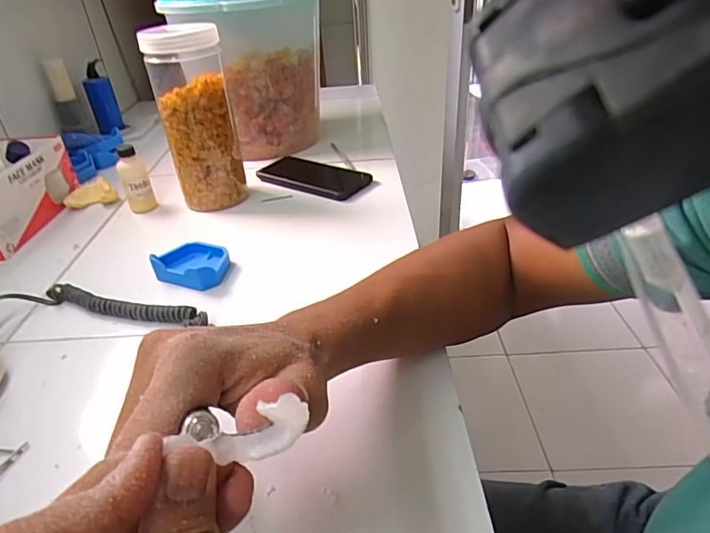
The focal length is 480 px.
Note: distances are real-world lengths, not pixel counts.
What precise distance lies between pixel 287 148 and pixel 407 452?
59.7 cm

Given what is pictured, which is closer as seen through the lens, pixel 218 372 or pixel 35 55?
pixel 218 372

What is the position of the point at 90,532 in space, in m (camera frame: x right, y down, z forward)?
(-0.071, 0.072, 0.121)

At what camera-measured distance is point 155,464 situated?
141mm

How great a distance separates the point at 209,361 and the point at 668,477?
4.256ft

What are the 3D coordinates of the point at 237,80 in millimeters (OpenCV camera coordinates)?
(-177, -274, 724)

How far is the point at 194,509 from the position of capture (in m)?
0.15

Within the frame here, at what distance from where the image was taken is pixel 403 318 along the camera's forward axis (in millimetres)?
326

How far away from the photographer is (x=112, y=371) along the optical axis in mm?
384

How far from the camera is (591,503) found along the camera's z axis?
0.50 meters

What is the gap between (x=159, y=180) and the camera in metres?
0.77

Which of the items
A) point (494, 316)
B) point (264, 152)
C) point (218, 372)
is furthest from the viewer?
point (264, 152)

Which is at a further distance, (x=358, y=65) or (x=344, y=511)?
(x=358, y=65)

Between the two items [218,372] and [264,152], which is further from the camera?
[264,152]

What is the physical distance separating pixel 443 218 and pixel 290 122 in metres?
1.14

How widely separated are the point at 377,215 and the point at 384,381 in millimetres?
291

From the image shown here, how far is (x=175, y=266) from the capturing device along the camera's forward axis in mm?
496

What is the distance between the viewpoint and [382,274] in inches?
14.21

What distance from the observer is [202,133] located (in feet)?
1.91

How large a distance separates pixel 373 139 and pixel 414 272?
2.030 feet

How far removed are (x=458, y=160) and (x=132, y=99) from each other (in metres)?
1.01

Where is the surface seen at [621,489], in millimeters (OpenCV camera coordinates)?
(289, 243, 522)

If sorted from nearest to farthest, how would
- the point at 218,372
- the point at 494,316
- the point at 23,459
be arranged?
1. the point at 218,372
2. the point at 23,459
3. the point at 494,316
